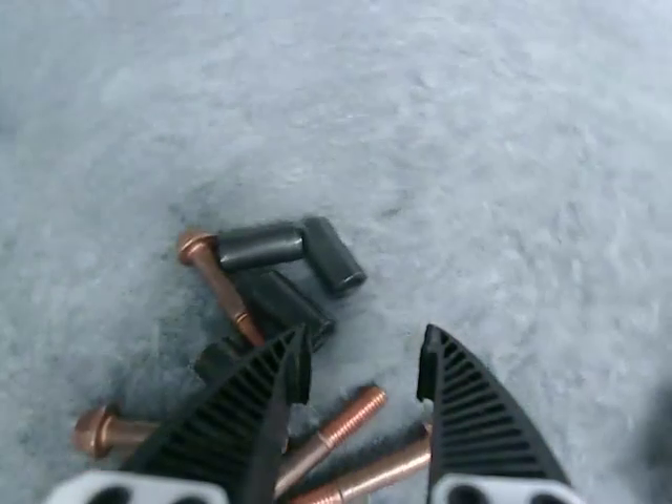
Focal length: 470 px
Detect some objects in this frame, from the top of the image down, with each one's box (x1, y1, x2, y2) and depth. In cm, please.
1. black cylinder: [302, 217, 366, 297], 19.3 cm
2. black cylinder: [218, 222, 303, 272], 19.8 cm
3. copper bolt: [177, 229, 265, 346], 20.0 cm
4. black cylinder: [232, 268, 336, 350], 18.9 cm
5. copper bolt: [275, 386, 386, 499], 17.4 cm
6. copper bolt: [72, 404, 158, 459], 16.3 cm
7. copper bolt: [291, 427, 430, 504], 16.3 cm

